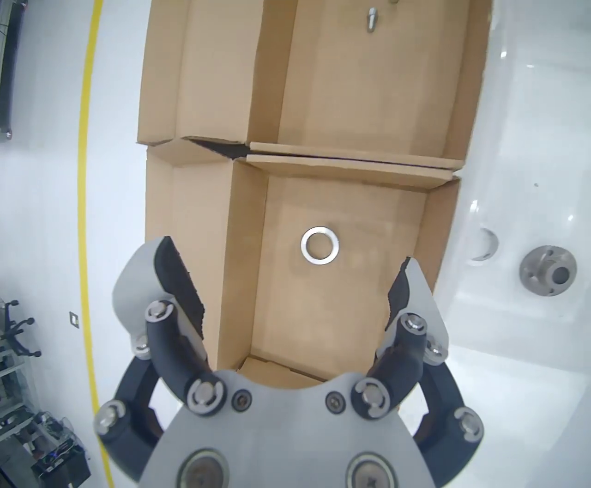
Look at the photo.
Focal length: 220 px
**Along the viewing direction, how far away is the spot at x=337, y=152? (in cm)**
~21.5 cm

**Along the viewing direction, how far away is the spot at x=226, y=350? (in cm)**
~31.8 cm

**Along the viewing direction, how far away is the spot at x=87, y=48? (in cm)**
~129.0 cm

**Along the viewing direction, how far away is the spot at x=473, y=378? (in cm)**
~26.0 cm

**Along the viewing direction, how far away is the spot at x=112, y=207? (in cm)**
~138.7 cm

